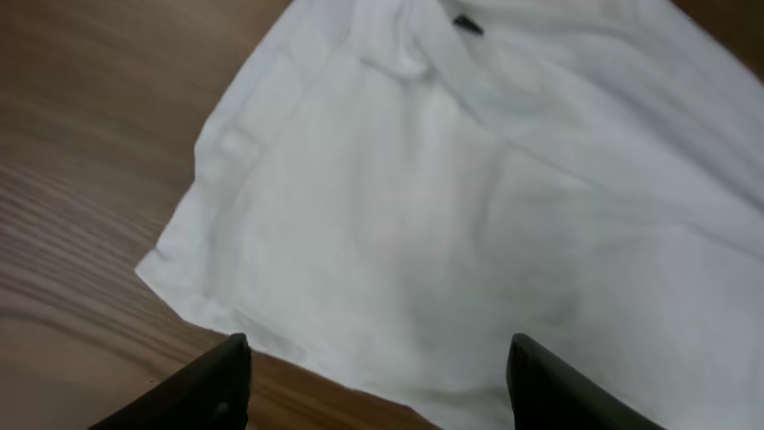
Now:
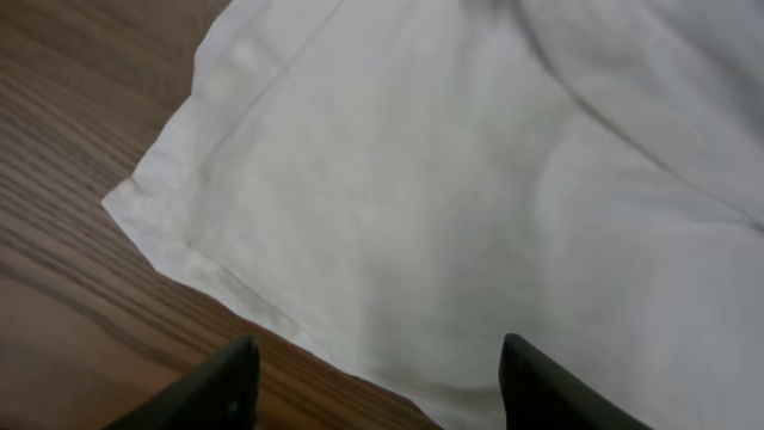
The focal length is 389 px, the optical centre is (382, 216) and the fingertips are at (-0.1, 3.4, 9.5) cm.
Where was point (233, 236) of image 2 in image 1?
[241, 286]
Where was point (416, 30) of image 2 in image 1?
[367, 106]
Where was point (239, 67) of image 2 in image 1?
[229, 154]
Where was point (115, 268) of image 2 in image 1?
[151, 321]
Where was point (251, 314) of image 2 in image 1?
[262, 346]
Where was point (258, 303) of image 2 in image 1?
[268, 337]
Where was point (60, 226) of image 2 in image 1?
[104, 292]
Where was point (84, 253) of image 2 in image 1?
[126, 312]
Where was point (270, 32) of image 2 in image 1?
[251, 122]
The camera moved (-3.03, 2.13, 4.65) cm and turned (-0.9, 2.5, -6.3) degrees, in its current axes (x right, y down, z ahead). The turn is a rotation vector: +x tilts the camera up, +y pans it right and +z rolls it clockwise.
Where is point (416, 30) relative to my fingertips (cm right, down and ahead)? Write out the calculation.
In image 1: (367, 106)
Lens distortion: small
Without the rotation = (367, 106) rotated by (0.9, -2.5, 6.3) degrees = (362, 97)
Disparity in y = 97 − 30 = 67 px
Pixels from centre = 97 − 216 = -119 px
Depth = (focal length × move down − pixels from centre × move ahead) ÷ disparity = (389 × 2.13 − (-119) × 4.65) ÷ 67 = (828.57 − (-553.35)) ÷ 67 = 1381.92 ÷ 67 = 20.6 cm
Right of the camera = (x − centre x) × depth ÷ focal length = (416 − 382) × 20.6 ÷ 389 = 1.8 cm
Down from the camera = (y − centre y) × depth ÷ focal length = (30 − 216) × 20.6 ÷ 389 = -9.8 cm
Offset = (right, down, depth) − fingertips = (1.8, -9.8, 20.6) − (-0.1, 3.4, 9.5) = (1.9, -13.2, 11.1) cm
Between the fingers? no
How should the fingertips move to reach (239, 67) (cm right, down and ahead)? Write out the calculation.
In image 1: (229, 154)
Lens distortion: small
Without the rotation = (229, 154) rotated by (0.9, -2.5, 6.3) degrees = (217, 129)
Disparity in y = 129 − 67 = 62 px
Pixels from centre = 129 − 216 = -87 px
Depth = (focal length × move down − pixels from centre × move ahead) ÷ disparity = (389 × 2.13 − (-87) × 4.65) ÷ 62 = (828.57 − (-404.55)) ÷ 62 = 1233.12 ÷ 62 = 19.9 cm
Right of the camera = (x − centre x) × depth ÷ focal length = (239 − 382) × 19.9 ÷ 389 = -7.3 cm
Down from the camera = (y − centre y) × depth ÷ focal length = (67 − 216) × 19.9 ÷ 389 = -7.6 cm
Offset = (right, down, depth) − fingertips = (-7.3, -7.6, 19.9) − (-0.1, 3.4, 9.5) = (-7.2, -11.0, 10.4) cm
Between the fingers? no
